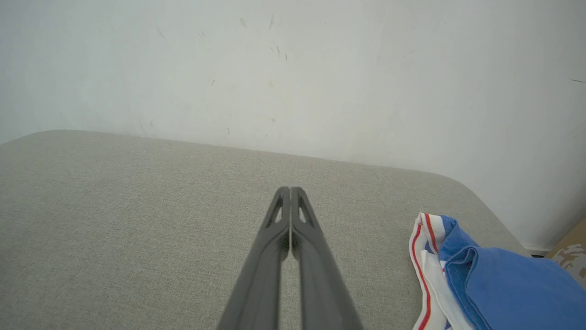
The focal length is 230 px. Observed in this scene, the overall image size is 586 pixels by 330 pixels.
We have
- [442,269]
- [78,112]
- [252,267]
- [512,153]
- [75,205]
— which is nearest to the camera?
[252,267]

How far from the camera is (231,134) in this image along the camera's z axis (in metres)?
0.623

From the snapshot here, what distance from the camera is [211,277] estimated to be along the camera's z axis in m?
0.227

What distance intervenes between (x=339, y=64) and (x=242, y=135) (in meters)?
0.300

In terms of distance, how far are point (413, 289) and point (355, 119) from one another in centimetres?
41.2

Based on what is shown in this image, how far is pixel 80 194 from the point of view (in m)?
0.312

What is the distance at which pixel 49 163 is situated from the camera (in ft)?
1.229

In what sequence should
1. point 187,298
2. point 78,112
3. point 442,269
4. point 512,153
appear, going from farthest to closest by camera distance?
point 78,112 → point 512,153 → point 442,269 → point 187,298

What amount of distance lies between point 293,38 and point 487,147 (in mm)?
526

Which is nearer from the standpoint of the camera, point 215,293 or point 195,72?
point 215,293

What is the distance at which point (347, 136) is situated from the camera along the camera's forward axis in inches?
22.70

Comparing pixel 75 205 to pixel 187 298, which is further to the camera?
pixel 75 205

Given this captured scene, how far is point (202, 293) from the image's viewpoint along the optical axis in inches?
8.43

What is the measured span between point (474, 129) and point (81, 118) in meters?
1.096

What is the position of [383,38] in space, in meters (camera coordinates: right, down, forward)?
(0.184, -0.295, 0.456)

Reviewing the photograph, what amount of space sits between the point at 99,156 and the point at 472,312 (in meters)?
0.601

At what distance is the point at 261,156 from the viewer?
467 millimetres

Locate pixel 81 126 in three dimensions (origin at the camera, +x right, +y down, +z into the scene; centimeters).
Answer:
(-67.1, -17.7, 68.8)

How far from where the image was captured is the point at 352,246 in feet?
0.908

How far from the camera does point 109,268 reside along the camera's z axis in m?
0.225

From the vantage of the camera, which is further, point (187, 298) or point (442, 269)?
point (442, 269)

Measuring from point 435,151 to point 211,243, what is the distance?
1.844ft

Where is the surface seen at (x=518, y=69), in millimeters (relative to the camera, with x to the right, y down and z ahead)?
(469, -236, 445)
